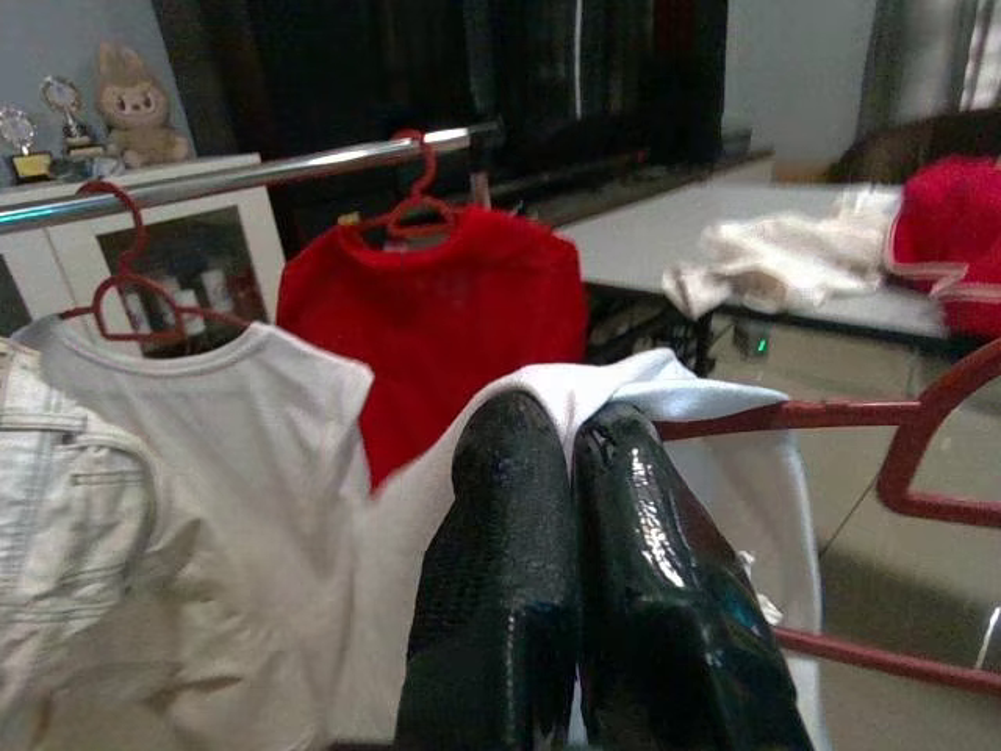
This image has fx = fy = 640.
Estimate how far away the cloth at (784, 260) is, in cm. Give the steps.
Actual span ≈ 25.7 cm
Edge pixels: (665, 290), (883, 236)
Apparent span = √((883 − 665)² + (290 − 236)²) = 225 px
Depth = focal length × actual span / apparent span = 640 × 25.7 / 225 = 73.1 cm
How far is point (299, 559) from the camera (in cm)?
64.5
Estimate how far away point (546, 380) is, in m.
0.093
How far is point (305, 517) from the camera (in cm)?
61.8
